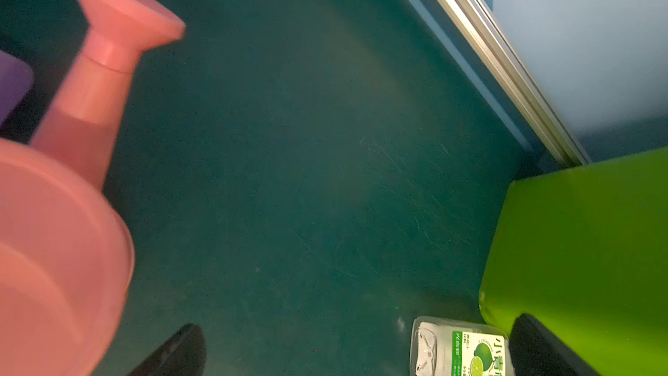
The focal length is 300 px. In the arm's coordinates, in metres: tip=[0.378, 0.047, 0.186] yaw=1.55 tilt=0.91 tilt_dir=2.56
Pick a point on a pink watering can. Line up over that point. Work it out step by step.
Pink watering can: pixel (30, 248)
Where the gripper would land: (222, 278)
Error right in the image ~ -0.087 m
Error up in the image ~ 0.023 m
Image right, in the arm's axes = (cos(yaw), sin(yaw)) = (cos(1.55), sin(1.55)) = (0.021, 1.000)
Image up, in the arm's axes = (-sin(yaw), cos(yaw)) = (-1.000, 0.021)
Move = error right * image right + error up * image up = -0.087 * (0.021, 1.000) + 0.023 * (-1.000, 0.021) = (-0.025, -0.087) m
New position = tip + move = (0.378, 0.047) + (-0.025, -0.087) = (0.353, -0.040) m
Distance to move = sqrt((-0.025)**2 + (-0.087)**2) = 0.091 m
Lined up before the move (within 0.02 m)? 0.091 >= 0.02, so no
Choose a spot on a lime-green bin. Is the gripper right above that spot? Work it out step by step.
Lime-green bin: pixel (642, 248)
Where the gripper would land: (222, 278)
Error right in the image ~ 0.352 m
Error up in the image ~ 0.019 m
Image right, in the arm's axes = (cos(yaw), sin(yaw)) = (cos(1.55), sin(1.55)) = (0.021, 1.000)
Image up, in the arm's axes = (-sin(yaw), cos(yaw)) = (-1.000, 0.021)
Move = error right * image right + error up * image up = 0.352 * (0.021, 1.000) + 0.019 * (-1.000, 0.021) = (-0.012, 0.352) m
New position = tip + move = (0.378, 0.047) + (-0.012, 0.352) = (0.366, 0.399) m
Distance to move = sqrt((-0.012)**2 + 0.352**2) = 0.352 m
Lined up (within 0.02 m)? 0.352 >= 0.02, so no
